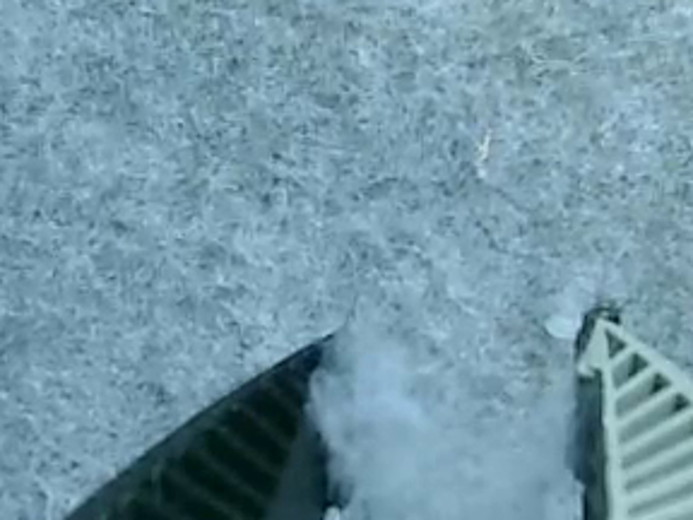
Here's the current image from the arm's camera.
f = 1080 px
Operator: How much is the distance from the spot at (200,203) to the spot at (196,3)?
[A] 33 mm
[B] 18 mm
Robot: A
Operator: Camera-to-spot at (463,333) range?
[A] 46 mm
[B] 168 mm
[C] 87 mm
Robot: B
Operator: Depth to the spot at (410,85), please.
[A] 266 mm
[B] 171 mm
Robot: B
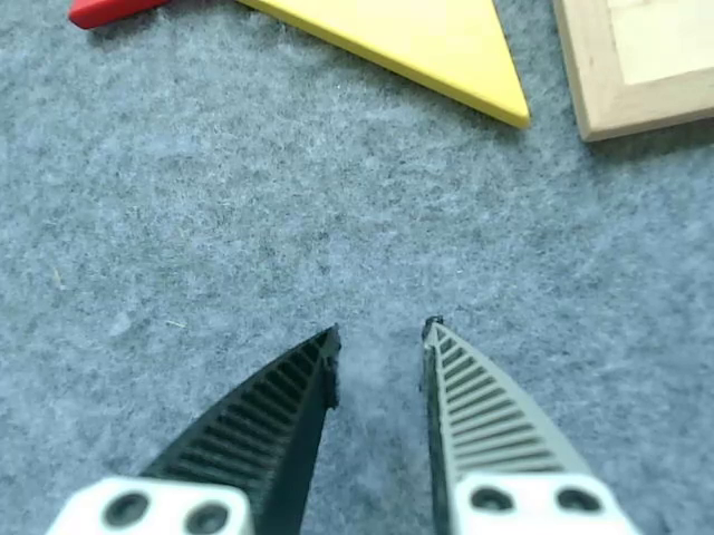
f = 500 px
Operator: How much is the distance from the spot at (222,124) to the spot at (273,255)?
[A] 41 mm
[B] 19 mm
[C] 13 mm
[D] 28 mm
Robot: A
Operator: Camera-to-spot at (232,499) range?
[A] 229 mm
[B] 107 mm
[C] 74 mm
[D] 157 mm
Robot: C
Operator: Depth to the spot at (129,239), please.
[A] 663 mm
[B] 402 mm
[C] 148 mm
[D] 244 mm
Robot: C
